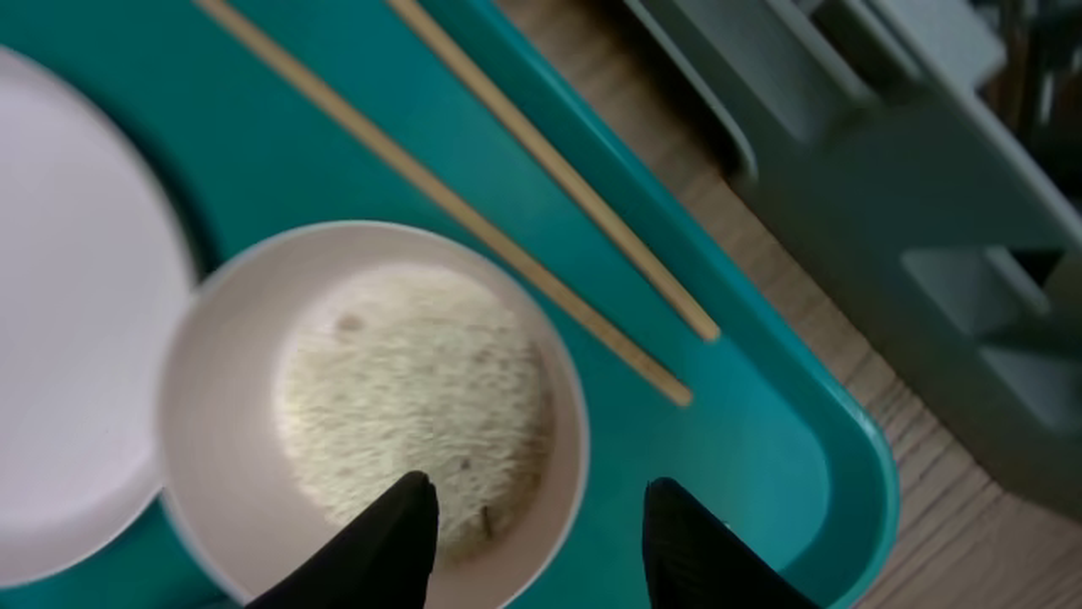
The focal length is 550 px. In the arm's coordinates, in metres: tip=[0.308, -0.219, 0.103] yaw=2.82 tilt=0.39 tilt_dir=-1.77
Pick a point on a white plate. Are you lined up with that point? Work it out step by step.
White plate: at (95, 261)
Spot straight below the gripper: (552, 395)
Gap right in the image ≈ -0.158 m
Gap up in the image ≈ 0.042 m
Image right, in the arm's axes = (cos(yaw), sin(yaw)) = (cos(2.82), sin(2.82)) = (-0.949, 0.316)
Image up, in the arm's axes = (-sin(yaw), cos(yaw)) = (-0.316, -0.949)
Move = gap right × image right + gap up × image up = -0.158 × (-0.949, 0.316) + 0.042 × (-0.316, -0.949) = (0.137, -0.090) m
New position = tip + move = (0.308, -0.219) + (0.137, -0.090) = (0.445, -0.309) m
Length of the move = √(0.137² + (-0.090)²) = 0.164 m
Lined up (within 0.02 m)? 0.164 ≥ 0.02, so no
